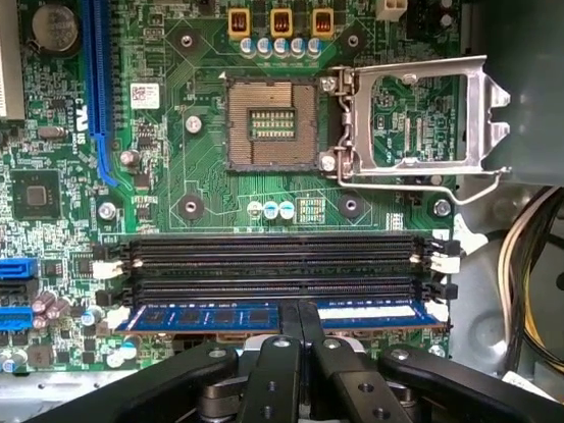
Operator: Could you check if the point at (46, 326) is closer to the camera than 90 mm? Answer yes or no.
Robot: No.
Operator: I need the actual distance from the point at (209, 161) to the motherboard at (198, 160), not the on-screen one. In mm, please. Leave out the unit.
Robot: 5
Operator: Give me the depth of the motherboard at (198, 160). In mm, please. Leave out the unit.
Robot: 185
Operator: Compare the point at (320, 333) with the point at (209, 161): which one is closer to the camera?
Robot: point at (320, 333)
